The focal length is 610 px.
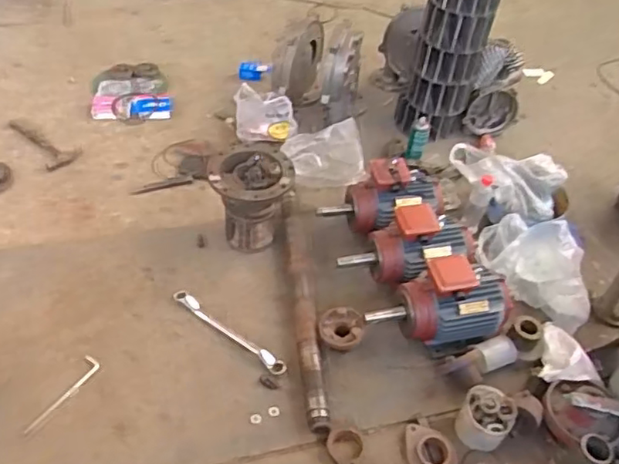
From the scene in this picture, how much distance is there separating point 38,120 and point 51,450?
1.22 meters

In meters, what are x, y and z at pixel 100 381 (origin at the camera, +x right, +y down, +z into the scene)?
(-0.497, 0.357, 1.444)

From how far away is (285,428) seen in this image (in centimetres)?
141.1

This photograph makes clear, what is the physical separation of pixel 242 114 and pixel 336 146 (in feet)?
1.15

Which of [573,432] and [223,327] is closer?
[573,432]

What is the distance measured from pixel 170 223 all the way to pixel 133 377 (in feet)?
1.76

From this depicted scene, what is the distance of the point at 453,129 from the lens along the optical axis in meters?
2.35

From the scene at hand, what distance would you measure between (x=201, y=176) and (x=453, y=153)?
0.85 metres

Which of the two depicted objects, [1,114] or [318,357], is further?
[1,114]

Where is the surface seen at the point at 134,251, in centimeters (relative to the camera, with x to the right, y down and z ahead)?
(-49.7, 5.6, 172.6)

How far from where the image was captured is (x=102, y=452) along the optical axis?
1.33 m

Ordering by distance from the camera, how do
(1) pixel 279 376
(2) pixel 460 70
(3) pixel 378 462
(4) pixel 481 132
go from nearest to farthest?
1. (3) pixel 378 462
2. (1) pixel 279 376
3. (2) pixel 460 70
4. (4) pixel 481 132

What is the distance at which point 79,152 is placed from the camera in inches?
79.84

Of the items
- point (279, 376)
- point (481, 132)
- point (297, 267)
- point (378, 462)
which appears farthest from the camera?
point (481, 132)

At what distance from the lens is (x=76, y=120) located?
214.5 cm

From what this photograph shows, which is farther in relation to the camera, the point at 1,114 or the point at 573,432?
the point at 1,114

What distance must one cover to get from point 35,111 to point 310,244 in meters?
1.13

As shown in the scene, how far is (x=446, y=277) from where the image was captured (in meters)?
1.49

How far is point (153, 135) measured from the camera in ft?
7.14

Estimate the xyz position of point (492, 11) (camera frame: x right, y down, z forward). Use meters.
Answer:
(0.607, -0.730, 2.010)

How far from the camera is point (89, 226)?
179.3 centimetres

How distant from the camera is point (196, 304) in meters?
1.64

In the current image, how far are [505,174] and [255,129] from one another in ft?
2.78
